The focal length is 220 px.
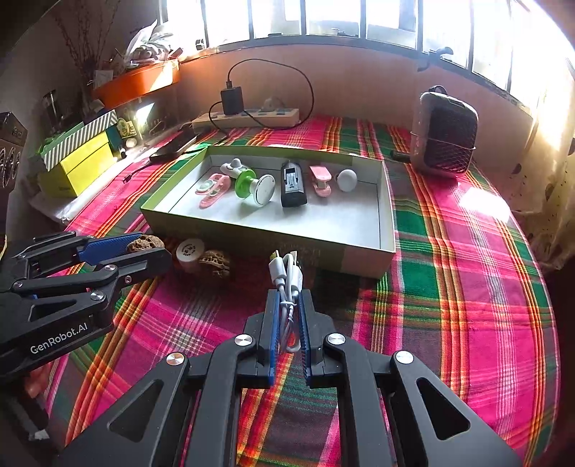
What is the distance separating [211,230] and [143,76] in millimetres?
506

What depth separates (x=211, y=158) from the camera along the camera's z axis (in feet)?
0.970

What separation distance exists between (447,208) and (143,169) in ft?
1.645

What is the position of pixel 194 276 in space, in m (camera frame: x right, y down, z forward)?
(-0.080, 0.031, 0.180)

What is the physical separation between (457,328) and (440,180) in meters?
0.248

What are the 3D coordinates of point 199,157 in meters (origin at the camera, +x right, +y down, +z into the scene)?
(-0.118, -0.114, 0.271)

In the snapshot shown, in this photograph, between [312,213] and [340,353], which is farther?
[312,213]

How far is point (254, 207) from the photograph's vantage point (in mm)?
236

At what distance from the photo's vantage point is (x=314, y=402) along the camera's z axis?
0.110 m

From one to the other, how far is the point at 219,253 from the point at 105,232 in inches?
8.14

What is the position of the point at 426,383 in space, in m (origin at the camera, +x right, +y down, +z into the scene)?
(0.047, 0.047, 0.051)

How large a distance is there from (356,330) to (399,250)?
92mm

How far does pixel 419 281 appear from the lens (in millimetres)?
164

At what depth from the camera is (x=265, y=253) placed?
0.595 feet

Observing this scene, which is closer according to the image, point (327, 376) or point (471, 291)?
point (327, 376)

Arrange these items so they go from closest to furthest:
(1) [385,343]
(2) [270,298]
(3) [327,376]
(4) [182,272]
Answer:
(3) [327,376]
(2) [270,298]
(1) [385,343]
(4) [182,272]

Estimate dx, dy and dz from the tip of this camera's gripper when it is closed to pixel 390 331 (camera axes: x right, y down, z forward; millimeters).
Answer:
(75, 29, 10)

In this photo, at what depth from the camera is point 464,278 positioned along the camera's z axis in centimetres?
16.0

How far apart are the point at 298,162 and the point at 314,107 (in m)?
0.325

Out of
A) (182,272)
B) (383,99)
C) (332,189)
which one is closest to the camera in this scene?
(182,272)

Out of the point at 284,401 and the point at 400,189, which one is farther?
the point at 400,189

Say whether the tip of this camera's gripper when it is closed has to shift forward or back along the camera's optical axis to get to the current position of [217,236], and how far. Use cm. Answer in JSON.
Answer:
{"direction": "forward", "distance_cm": 5.4}

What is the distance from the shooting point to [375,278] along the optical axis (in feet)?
0.555

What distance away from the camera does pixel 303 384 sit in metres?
0.119

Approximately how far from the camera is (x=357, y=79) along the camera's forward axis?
0.399m

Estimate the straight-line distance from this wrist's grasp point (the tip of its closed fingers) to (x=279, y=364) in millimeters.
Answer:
45

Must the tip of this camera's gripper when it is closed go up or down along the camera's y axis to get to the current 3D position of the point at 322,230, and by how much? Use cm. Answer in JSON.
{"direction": "up", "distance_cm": 4.7}
